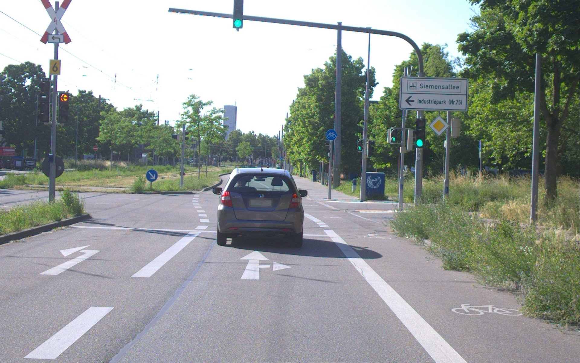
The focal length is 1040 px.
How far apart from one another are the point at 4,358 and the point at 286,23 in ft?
69.3

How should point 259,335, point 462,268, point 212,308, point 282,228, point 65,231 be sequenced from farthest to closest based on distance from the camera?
point 65,231
point 282,228
point 462,268
point 212,308
point 259,335

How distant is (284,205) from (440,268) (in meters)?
3.42

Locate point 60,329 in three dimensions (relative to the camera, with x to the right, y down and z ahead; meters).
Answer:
(-2.13, 1.41, 9.68)

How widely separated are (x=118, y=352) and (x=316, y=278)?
628 centimetres

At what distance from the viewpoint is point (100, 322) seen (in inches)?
398

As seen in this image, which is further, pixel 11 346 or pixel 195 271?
pixel 195 271

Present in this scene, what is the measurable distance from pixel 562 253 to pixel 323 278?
11.0ft

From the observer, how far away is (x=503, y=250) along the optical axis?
13986 millimetres

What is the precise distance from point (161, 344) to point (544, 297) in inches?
160

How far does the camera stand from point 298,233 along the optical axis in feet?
62.3

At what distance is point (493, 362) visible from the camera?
8359 mm

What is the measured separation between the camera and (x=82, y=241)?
784 inches

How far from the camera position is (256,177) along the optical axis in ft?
63.0

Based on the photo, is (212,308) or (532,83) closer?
(212,308)

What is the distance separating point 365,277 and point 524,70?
639 inches

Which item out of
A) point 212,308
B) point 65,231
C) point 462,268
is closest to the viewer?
point 212,308

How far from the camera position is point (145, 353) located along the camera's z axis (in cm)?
854

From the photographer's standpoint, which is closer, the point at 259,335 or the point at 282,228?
the point at 259,335

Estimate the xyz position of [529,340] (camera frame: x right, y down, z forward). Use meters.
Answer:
(2.22, 1.49, 9.53)

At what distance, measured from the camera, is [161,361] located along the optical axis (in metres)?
8.20

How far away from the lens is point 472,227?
67.5 ft

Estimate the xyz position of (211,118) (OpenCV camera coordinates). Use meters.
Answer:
(-5.05, -3.88, 68.53)
